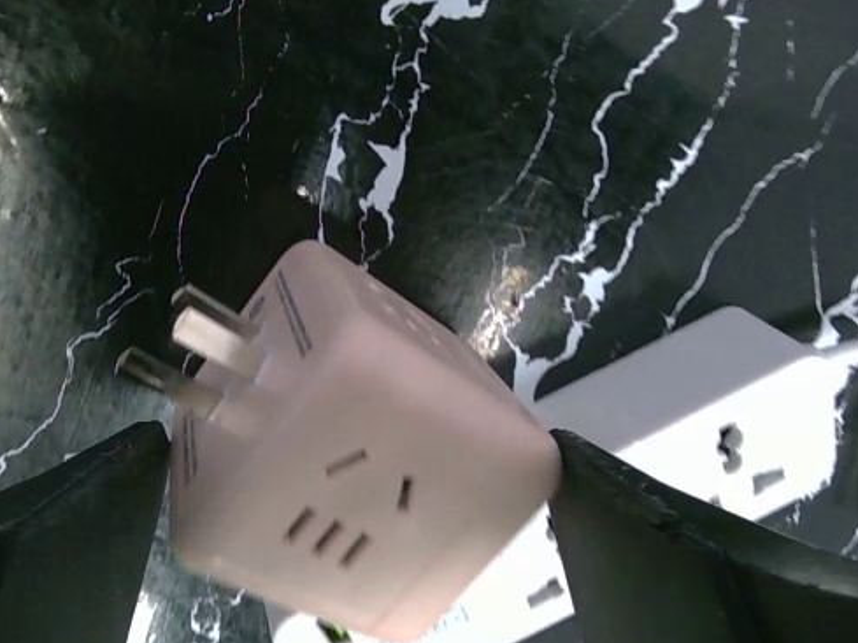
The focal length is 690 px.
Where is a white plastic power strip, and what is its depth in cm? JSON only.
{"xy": [723, 429], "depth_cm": 17.6}
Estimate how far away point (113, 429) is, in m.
0.166
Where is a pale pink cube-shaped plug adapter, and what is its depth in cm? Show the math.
Position in the image: (362, 508)
Opposite edges: (176, 321), (468, 584)
Size in pixels = √((468 − 176)² + (584 − 321)²) = 393 px
Actual size ≈ 7.5 cm
Distance from the camera = focal length × actual size / size in pixels = 690 × 7.5 / 393 = 13.2 cm
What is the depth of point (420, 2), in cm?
14.0
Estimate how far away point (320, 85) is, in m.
0.143
